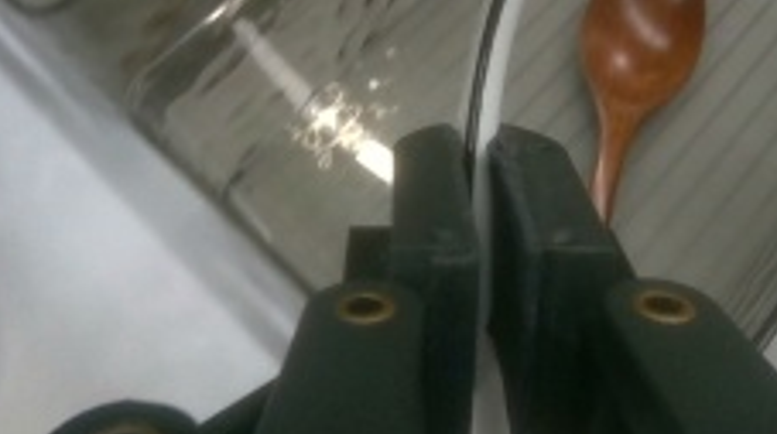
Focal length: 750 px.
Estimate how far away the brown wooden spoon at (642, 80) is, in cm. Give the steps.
Physical size ~ 3.3 cm
Edge pixels: (587, 80), (686, 80)
Size in pixels = 686 - 587 = 99 px
Depth = focal length * physical size / size in pixels = 750 * 3.3 / 99 = 25.0 cm
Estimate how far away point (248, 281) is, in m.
0.247
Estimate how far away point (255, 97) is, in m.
0.262
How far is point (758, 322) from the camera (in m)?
0.227
